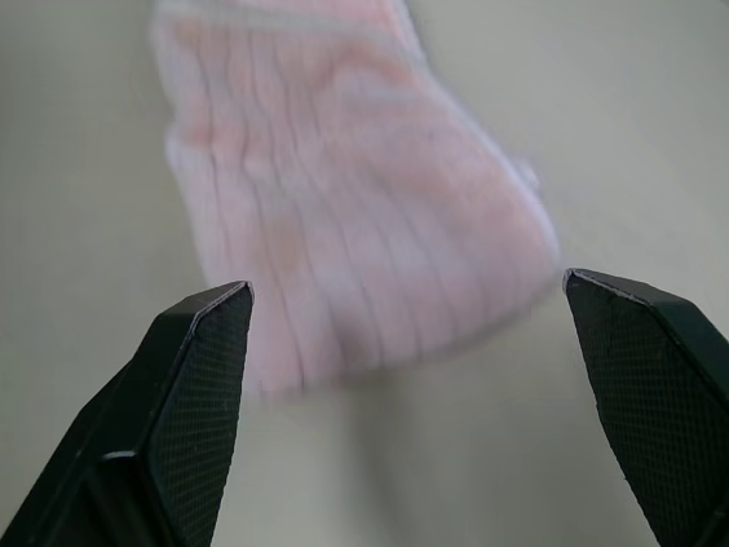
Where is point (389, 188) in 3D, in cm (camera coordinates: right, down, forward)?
(1.0, -3.5, 20.8)

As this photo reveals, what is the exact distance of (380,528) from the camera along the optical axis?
0.457 ft

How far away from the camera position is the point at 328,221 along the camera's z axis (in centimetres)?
19.3

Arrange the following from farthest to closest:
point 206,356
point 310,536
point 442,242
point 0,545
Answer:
point 442,242 > point 310,536 > point 206,356 > point 0,545

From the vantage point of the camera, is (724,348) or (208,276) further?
(208,276)

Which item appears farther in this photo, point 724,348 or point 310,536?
point 310,536

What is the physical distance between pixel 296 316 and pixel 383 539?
0.07 metres

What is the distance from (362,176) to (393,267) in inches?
1.89

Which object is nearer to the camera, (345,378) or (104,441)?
(104,441)

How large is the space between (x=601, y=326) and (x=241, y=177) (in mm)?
154

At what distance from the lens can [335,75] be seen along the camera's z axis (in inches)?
9.71

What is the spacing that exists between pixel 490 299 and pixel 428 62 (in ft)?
0.50

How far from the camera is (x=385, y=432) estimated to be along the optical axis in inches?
6.08

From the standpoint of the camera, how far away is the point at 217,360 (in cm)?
7.9

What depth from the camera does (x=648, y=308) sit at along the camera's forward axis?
0.07 metres

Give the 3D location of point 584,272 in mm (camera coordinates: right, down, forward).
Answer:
(43, 0, 100)

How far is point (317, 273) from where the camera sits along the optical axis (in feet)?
0.58

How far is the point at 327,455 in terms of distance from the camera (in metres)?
0.15

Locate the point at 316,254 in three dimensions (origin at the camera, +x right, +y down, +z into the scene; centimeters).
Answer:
(-1.7, -0.7, 18.3)

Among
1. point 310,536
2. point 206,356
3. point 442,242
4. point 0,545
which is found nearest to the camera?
point 0,545

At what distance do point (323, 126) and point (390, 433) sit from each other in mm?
138

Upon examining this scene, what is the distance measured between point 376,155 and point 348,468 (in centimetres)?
12.9

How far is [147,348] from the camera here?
68mm
